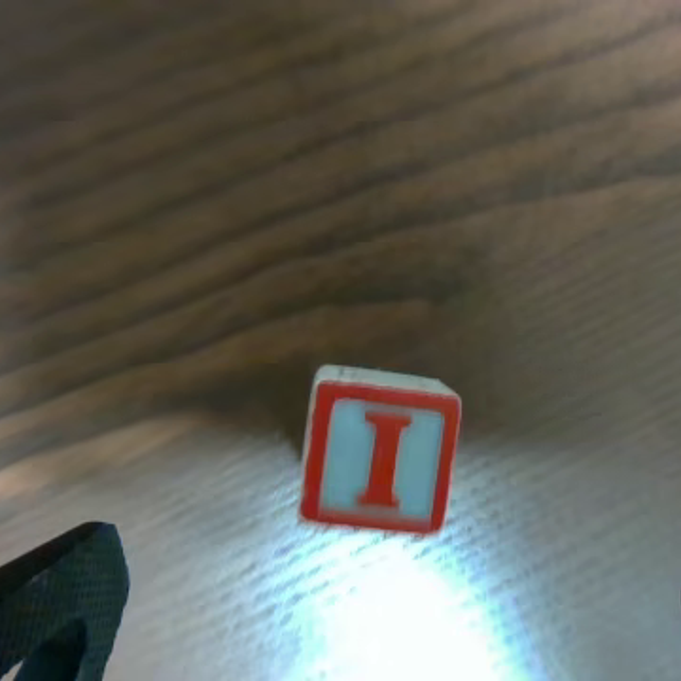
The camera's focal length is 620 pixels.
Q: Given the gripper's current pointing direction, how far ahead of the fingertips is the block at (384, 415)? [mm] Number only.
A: 33
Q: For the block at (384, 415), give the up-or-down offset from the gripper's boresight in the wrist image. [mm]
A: 5 up
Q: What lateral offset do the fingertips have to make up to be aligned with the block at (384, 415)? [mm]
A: 2 left
